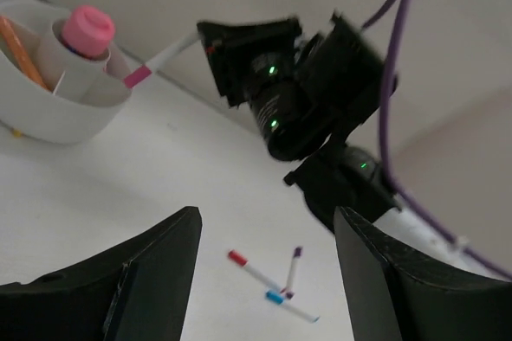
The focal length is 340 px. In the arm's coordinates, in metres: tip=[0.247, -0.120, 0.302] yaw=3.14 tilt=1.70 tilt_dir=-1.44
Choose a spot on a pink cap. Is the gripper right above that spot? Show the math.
Pink cap: pixel (89, 28)
Spot straight below the gripper: below the image
Gap right in the image: about -0.130 m
Gap up in the image: about 0.257 m
Image right, in the arm's axes = (cos(yaw), sin(yaw)) = (cos(3.14), sin(3.14)) = (-1.000, 0.002)
Image up, in the arm's axes = (-sin(yaw), cos(yaw)) = (-0.002, -1.000)
Move = gap right * image right + gap up * image up = -0.130 * (-1.000, 0.002) + 0.257 * (-0.002, -1.000) = (0.129, -0.257) m
New position = tip + move = (0.247, -0.120) + (0.129, -0.257) = (0.376, -0.377) m
Length of the move = sqrt(0.129^2 + (-0.257)^2) = 0.288 m
Lined up (within 0.02 m)? 0.288 >= 0.02, so no
